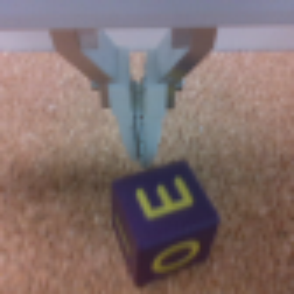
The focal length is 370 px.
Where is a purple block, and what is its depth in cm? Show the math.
Pixel: (166, 222)
Opposite edges: (145, 172), (182, 263)
Size in pixels = sqrt((182 - 145)**2 + (263 - 172)**2) = 98 px
Physical size ~ 4.1 cm
Depth = focal length * physical size / size in pixels = 370 * 4.1 / 98 = 15.5 cm
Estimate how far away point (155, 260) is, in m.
0.147
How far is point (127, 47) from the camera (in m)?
0.290
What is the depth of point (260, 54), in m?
0.294
